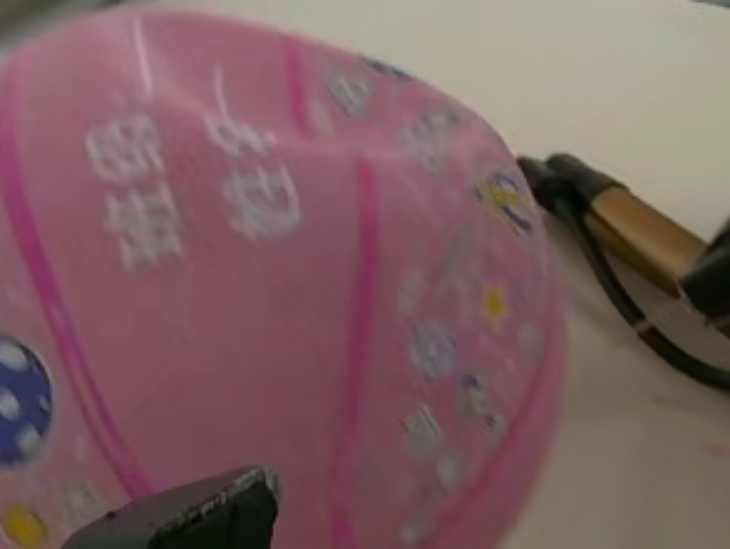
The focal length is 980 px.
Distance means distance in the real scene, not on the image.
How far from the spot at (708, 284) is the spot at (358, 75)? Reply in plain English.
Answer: Just about 0.132 metres.
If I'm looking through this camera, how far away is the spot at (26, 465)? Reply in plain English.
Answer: The spot at (26, 465) sits about 0.184 metres away.
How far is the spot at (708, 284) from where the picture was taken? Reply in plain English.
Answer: The camera is 0.293 metres from the spot at (708, 284).
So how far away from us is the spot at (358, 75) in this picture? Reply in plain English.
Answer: I'd estimate 0.232 metres.
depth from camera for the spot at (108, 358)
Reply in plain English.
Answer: 0.179 metres from the camera.
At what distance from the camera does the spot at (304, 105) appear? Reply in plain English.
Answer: 0.216 metres, roughly.
